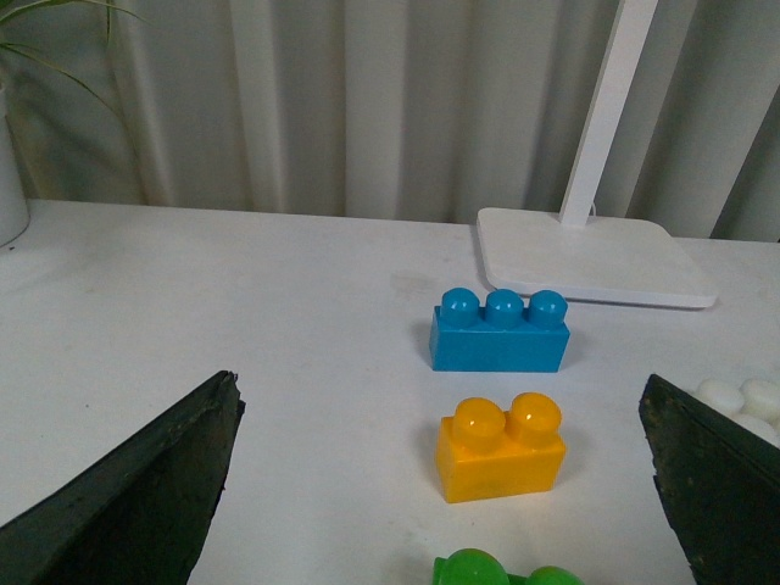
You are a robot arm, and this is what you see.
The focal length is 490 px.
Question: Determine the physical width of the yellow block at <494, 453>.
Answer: 0.069 m

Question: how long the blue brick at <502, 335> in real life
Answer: 0.099 m

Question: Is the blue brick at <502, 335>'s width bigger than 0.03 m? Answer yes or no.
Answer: Yes

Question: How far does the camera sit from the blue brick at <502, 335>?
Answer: 0.350 m

